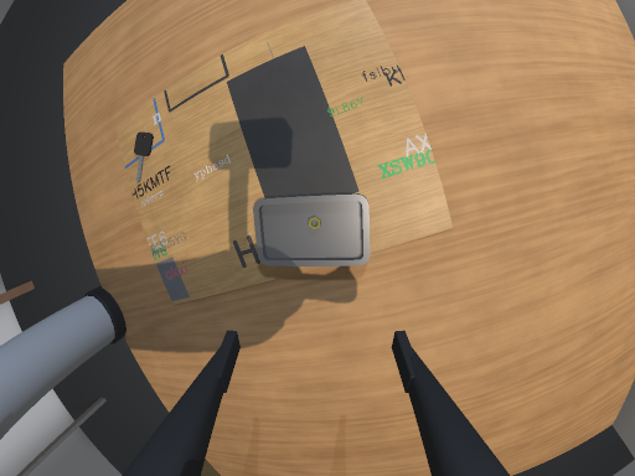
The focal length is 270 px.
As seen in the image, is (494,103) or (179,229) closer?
(494,103)

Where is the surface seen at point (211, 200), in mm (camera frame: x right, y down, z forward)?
(-104, -37, 254)

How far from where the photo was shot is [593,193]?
18.3 cm

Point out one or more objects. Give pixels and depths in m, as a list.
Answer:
- key [143,149]: 0.252 m
- tray [306,243]: 0.244 m
- nut [311,224]: 0.236 m

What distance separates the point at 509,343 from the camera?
0.773 feet

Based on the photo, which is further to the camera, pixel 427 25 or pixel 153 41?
pixel 153 41

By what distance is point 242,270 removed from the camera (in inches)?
10.44

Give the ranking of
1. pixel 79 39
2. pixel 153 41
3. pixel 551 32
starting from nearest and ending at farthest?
pixel 551 32
pixel 153 41
pixel 79 39

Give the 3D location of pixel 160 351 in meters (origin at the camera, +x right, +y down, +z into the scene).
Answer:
(-0.223, 0.161, 0.322)

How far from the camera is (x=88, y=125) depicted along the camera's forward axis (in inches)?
10.47

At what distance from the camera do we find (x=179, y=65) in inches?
9.01

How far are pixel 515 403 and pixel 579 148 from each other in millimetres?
320

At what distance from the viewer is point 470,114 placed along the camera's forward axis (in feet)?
0.65

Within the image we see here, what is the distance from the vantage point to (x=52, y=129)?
113.6 centimetres

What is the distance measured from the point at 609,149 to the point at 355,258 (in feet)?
1.05

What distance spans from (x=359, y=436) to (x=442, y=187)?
0.32m

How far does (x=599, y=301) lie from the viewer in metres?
0.20

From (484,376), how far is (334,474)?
29.1 cm
